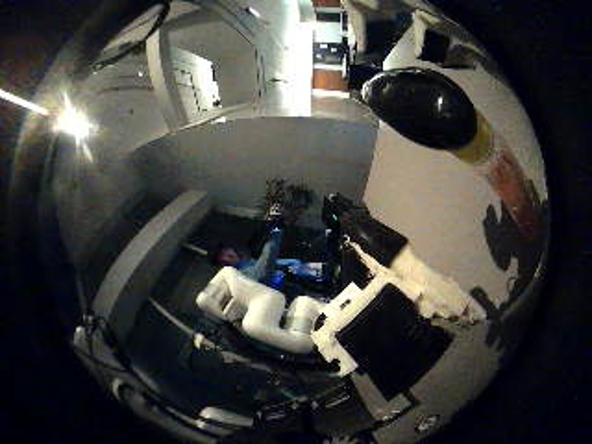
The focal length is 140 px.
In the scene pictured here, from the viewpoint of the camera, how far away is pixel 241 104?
8.724 ft

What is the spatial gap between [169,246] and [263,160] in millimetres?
2194

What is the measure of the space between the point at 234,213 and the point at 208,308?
279.2cm

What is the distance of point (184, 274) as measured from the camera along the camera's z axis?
2011 millimetres

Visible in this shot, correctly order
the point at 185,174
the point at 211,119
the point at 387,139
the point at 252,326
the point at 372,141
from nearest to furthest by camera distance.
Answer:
the point at 252,326, the point at 387,139, the point at 372,141, the point at 211,119, the point at 185,174

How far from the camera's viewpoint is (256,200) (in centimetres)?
259.7

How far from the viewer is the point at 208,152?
1.992 meters

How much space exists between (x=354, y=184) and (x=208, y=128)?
2373 mm

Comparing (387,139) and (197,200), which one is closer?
(387,139)

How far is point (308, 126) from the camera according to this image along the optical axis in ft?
4.948

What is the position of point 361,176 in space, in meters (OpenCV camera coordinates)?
(0.950, -0.592, 1.821)

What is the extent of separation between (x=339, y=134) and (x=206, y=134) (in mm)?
1966

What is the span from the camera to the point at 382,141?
62.6cm

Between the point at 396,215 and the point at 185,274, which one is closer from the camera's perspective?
the point at 396,215

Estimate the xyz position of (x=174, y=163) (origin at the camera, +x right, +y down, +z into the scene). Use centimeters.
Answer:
(-250.8, -115.4, 224.4)

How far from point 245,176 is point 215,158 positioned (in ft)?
2.013

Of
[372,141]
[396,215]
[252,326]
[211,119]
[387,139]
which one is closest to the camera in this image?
[252,326]

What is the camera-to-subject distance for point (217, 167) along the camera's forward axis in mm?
2187

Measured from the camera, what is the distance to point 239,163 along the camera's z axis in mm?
2074

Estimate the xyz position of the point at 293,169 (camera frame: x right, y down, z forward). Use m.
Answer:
(-0.016, -0.719, 1.979)

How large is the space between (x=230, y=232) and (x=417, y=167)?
293.3 cm

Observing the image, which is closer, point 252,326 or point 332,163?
point 252,326

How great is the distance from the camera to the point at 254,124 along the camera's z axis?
1599mm
